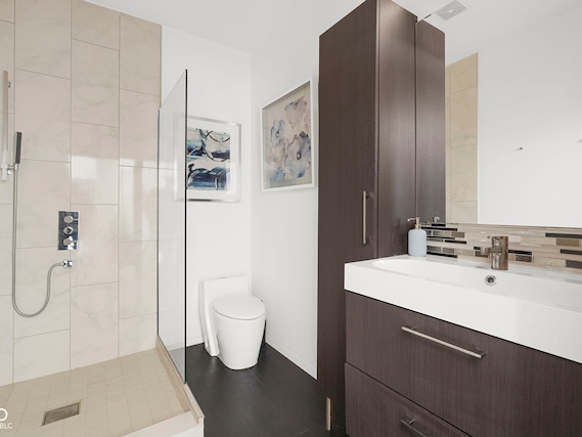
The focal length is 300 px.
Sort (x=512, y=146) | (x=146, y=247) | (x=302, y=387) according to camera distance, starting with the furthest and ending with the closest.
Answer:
1. (x=146, y=247)
2. (x=302, y=387)
3. (x=512, y=146)

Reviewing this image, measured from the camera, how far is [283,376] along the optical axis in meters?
2.07

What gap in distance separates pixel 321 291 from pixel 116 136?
1891 mm

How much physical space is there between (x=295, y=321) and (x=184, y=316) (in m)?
0.89

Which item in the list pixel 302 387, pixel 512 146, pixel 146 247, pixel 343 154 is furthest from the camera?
pixel 146 247

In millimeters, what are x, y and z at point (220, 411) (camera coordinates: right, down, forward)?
(-402, 1102, 1699)

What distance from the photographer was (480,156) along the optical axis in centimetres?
134

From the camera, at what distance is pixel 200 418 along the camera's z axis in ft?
5.02

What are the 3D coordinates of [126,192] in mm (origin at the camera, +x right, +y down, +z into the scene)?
(-1264, -196, 2294)

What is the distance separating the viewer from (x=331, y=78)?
159 centimetres

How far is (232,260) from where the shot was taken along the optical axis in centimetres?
275

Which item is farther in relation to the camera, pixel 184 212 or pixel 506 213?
pixel 184 212

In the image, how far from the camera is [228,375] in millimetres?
2076

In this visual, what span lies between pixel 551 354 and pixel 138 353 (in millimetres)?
2543

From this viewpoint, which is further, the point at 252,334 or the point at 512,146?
the point at 252,334

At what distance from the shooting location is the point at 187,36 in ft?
8.26

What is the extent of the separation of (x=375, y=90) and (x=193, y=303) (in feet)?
7.12

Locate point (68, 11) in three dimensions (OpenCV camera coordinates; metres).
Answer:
(-1.54, -1.43, 2.07)

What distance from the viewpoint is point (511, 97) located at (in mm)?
1233

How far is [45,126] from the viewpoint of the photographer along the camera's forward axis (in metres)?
2.01

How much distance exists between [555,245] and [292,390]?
5.31 feet

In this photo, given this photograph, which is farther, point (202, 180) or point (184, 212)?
point (202, 180)

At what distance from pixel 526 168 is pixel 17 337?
2.99 meters
